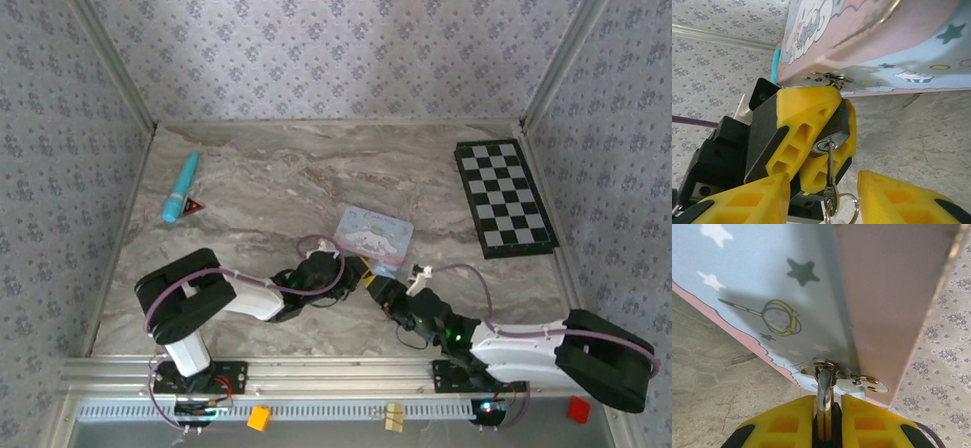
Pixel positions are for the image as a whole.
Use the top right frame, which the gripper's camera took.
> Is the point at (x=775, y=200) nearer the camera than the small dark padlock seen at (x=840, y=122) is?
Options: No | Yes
Yes
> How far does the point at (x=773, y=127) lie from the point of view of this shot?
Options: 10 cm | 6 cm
10 cm
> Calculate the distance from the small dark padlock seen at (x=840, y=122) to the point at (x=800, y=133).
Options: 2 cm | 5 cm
2 cm
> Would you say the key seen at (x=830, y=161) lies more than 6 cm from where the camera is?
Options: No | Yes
Yes
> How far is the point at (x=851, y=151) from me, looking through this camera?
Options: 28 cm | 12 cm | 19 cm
12 cm
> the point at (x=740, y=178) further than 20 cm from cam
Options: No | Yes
No
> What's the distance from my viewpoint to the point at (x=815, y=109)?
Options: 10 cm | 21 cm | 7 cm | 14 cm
10 cm
